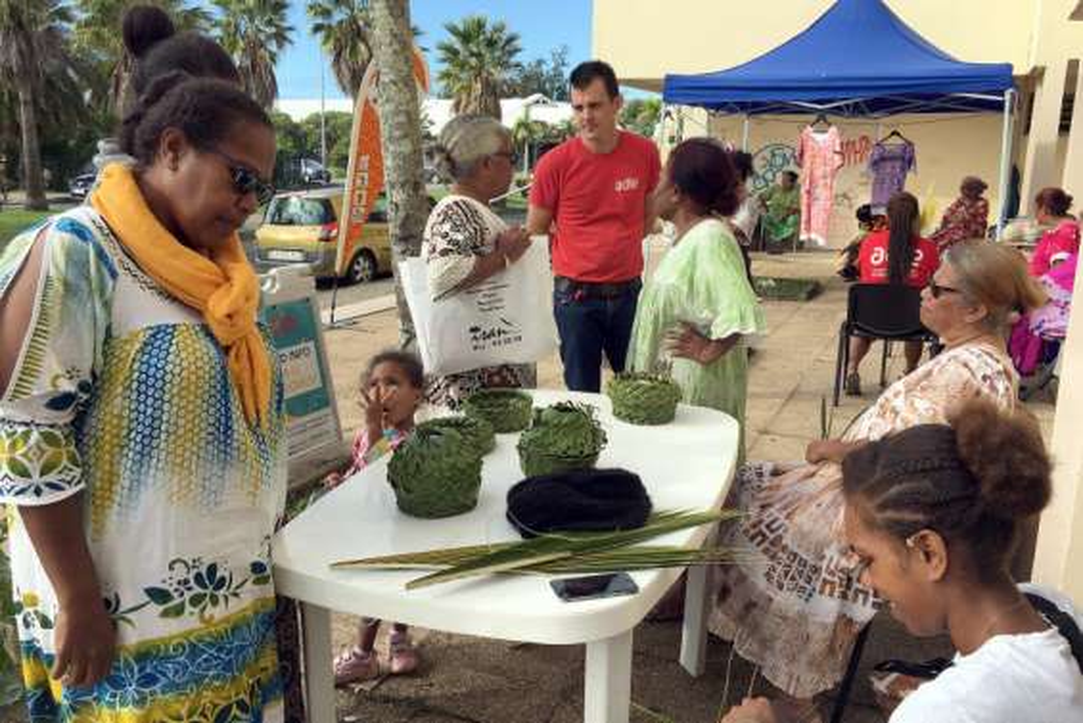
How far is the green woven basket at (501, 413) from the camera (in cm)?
250.0
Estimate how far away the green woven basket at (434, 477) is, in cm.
189.7
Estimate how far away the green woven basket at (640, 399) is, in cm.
258.8
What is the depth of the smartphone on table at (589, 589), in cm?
160.5
